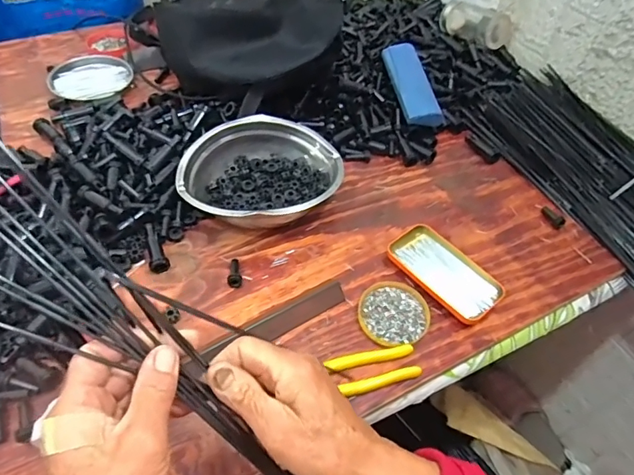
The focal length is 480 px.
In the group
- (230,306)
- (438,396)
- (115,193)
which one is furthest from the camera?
(438,396)

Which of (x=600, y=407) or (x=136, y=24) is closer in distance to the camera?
(x=136, y=24)

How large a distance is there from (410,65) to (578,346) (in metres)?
0.82

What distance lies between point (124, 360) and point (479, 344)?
41.0cm

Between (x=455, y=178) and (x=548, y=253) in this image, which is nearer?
(x=548, y=253)

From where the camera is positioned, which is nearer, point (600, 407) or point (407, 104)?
point (407, 104)

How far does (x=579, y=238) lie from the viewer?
0.69 meters

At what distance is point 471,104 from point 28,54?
83.6 centimetres

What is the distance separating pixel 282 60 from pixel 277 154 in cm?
14.0

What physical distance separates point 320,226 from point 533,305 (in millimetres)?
296

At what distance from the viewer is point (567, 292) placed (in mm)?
622

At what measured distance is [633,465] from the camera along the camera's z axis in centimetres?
110.4

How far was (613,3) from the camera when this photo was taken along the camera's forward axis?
2.526 feet

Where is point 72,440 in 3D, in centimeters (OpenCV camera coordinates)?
(-12.8, 10.7, 24.9)

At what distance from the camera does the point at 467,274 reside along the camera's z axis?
619mm

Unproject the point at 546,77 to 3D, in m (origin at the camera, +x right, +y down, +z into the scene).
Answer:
(0.442, -0.308, 0.915)

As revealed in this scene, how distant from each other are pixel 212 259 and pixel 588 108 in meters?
0.72

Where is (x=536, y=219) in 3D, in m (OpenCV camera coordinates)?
(0.329, -0.027, 0.712)

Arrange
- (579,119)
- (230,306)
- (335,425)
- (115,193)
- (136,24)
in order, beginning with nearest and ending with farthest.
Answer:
(335,425)
(230,306)
(115,193)
(579,119)
(136,24)

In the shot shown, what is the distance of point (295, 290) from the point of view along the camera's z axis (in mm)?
590

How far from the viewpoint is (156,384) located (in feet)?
0.92

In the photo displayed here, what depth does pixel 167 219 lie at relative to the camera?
2.059 ft

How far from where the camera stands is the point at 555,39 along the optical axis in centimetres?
87.9
